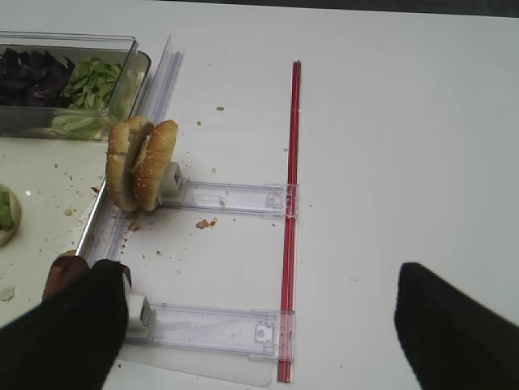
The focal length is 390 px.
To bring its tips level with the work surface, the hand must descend 222 mm.
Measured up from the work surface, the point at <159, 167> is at 74 mm.
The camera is 337 mm above the work surface.
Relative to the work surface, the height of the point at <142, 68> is 16 mm.
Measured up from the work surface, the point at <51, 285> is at 71 mm.
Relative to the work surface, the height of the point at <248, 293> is 0 mm.
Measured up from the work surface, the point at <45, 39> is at 38 mm.
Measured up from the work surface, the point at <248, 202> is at 0 mm.
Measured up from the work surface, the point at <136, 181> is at 64 mm.
